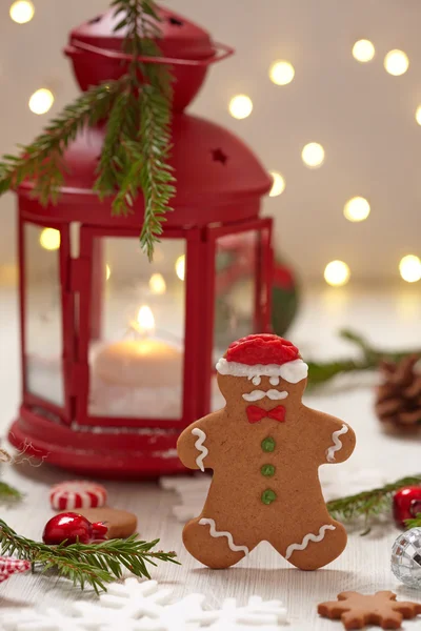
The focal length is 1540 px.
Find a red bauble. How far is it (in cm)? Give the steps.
Pixel: (73, 530)
Endpoints: (44, 530), (107, 530)
Apparent size = 107 - 44 = 63 px
True size ~ 2.6 cm
Depth = focal length * true size / apparent size = 1540 * 2.6 / 63 = 63.6 cm
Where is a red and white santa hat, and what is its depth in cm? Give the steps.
Pixel: (263, 359)
Endpoints: (221, 358), (306, 364)
Apparent size = sqrt((306 - 221)**2 + (364 - 358)**2) = 85 px
True size ~ 3.4 cm
Depth = focal length * true size / apparent size = 1540 * 3.4 / 85 = 61.6 cm
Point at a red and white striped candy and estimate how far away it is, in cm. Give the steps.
Pixel: (77, 495)
Endpoints: (49, 495), (105, 494)
Apparent size = sqrt((105 - 49)**2 + (495 - 494)**2) = 56 px
True size ~ 2.6 cm
Depth = focal length * true size / apparent size = 1540 * 2.6 / 56 = 71.5 cm
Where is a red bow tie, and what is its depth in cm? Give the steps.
Pixel: (265, 413)
Endpoints: (247, 413), (284, 413)
Apparent size = 284 - 247 = 37 px
True size ~ 1.5 cm
Depth = focal length * true size / apparent size = 1540 * 1.5 / 37 = 62.4 cm
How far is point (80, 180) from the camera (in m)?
0.711
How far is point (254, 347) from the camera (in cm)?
61.8
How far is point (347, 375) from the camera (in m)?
0.946
